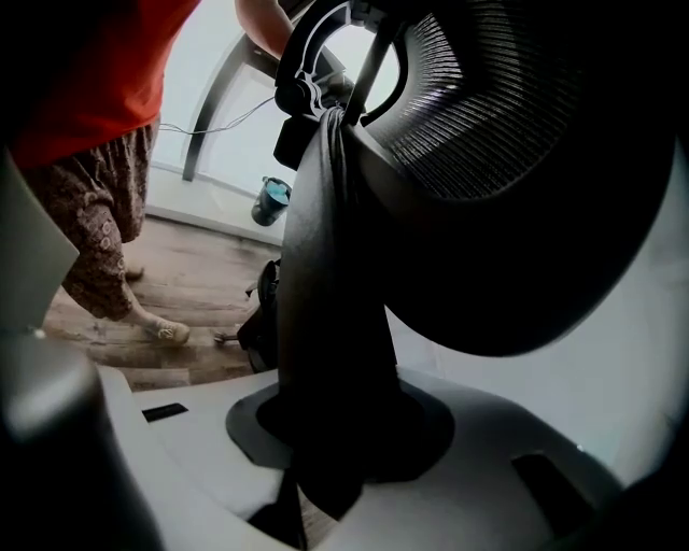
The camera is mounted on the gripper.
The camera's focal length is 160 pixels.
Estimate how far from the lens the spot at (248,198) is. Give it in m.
1.030

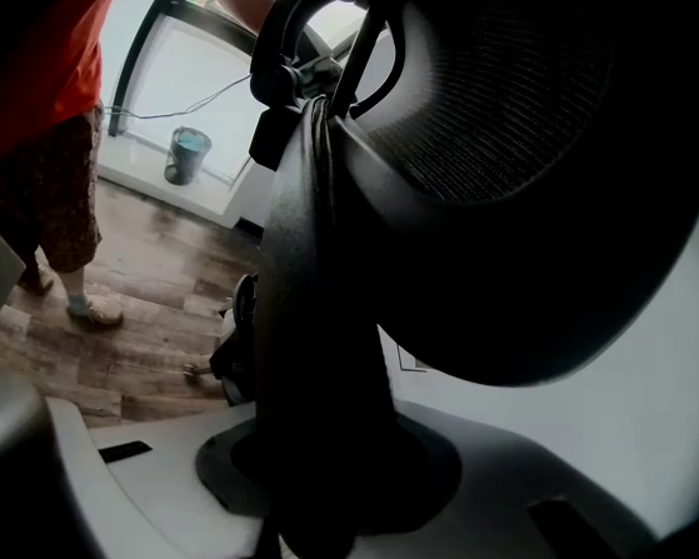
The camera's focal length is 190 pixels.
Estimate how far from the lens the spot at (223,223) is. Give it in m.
1.029

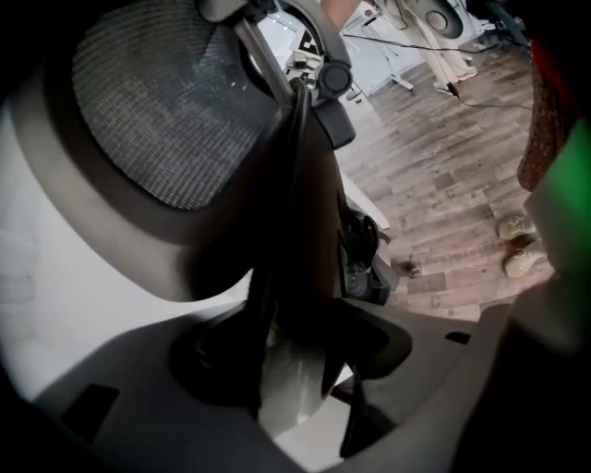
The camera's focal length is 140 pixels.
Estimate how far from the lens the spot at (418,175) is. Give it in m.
0.749

